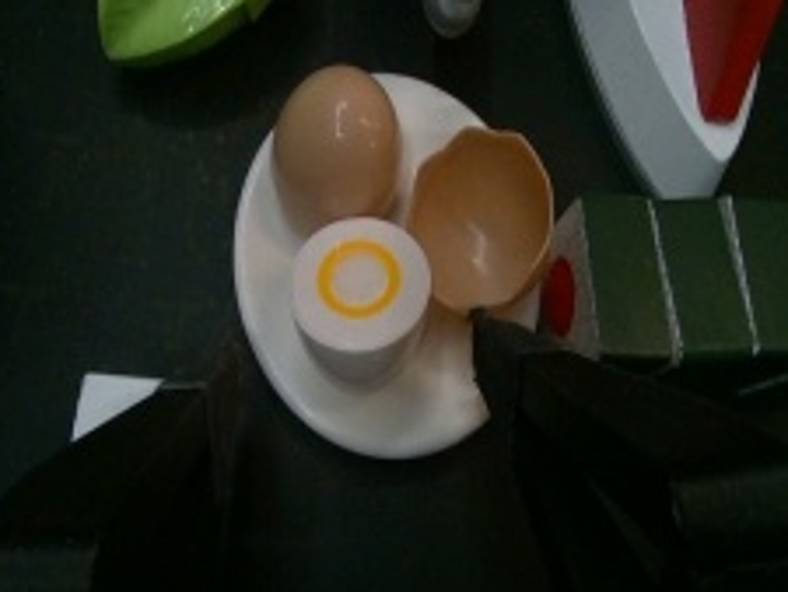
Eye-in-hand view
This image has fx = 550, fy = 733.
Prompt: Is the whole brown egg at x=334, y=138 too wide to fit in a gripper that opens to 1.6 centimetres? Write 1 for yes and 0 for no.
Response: 1

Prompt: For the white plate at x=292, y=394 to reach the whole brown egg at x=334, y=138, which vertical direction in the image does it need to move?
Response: up

